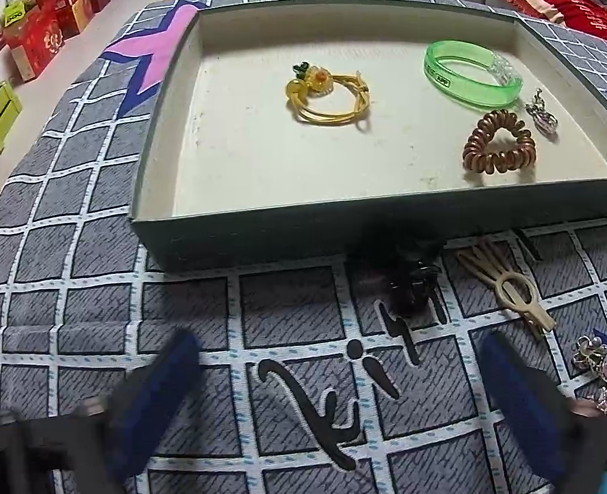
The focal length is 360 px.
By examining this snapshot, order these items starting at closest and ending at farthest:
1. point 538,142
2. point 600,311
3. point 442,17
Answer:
1. point 600,311
2. point 538,142
3. point 442,17

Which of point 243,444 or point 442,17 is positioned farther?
point 442,17

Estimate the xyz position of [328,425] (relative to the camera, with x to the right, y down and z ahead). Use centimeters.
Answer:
(0.7, 6.2, 11.2)

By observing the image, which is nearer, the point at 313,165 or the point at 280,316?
the point at 280,316

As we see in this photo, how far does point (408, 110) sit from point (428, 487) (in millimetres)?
195

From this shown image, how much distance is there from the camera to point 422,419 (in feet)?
0.365

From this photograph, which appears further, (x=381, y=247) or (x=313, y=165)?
(x=313, y=165)

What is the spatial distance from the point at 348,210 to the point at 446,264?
2.18 inches

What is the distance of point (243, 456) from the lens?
10.7 cm

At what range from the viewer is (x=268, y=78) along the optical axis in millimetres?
220

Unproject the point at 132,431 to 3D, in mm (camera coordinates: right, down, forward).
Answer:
(-40, 43, 68)

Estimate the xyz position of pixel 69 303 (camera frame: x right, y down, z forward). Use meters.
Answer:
(-0.109, 0.027, 0.138)

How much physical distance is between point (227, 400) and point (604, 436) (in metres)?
0.115

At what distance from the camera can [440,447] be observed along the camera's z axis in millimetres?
105

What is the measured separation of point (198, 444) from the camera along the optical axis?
0.109 metres

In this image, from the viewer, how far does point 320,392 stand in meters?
0.118

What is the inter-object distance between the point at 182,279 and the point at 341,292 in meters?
0.066

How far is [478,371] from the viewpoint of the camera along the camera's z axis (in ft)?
0.390

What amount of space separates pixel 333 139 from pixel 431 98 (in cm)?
7.9

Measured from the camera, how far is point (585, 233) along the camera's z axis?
0.150 m

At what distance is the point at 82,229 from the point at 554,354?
0.232 m

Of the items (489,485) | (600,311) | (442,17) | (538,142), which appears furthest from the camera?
(442,17)

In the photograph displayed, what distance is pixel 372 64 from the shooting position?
22.8 centimetres
